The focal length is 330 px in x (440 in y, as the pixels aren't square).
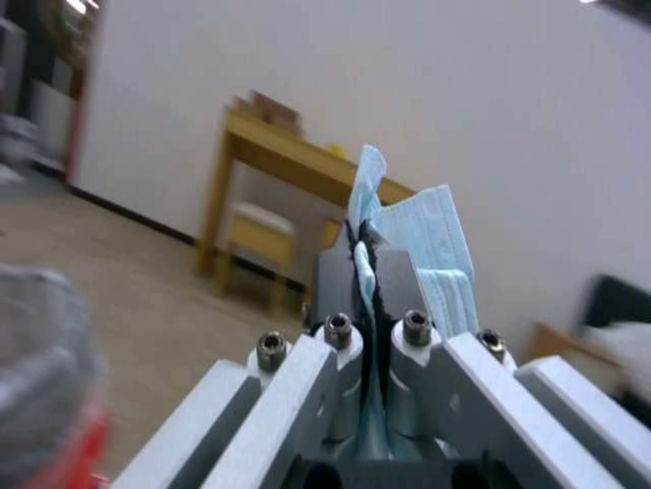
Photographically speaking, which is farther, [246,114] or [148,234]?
[148,234]

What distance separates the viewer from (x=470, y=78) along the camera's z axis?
227.9 centimetres

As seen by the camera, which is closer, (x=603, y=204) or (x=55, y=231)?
(x=55, y=231)

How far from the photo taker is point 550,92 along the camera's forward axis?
228.9 cm

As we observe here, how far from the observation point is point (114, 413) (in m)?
0.92

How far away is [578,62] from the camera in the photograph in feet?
7.45

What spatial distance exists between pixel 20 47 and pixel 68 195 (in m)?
0.75

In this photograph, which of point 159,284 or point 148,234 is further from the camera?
point 148,234

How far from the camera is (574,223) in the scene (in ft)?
7.76

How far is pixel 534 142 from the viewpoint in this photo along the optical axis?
7.606 ft

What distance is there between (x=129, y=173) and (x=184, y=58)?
71.5cm

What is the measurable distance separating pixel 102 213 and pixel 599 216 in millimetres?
3504

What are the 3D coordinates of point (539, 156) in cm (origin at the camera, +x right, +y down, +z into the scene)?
(149.9, -45.7, 232.7)

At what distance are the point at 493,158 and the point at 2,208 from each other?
297.3 cm

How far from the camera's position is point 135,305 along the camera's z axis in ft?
4.73

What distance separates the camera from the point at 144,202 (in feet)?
7.70

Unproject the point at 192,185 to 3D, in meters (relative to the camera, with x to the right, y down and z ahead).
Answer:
(-0.953, -0.308, 2.337)
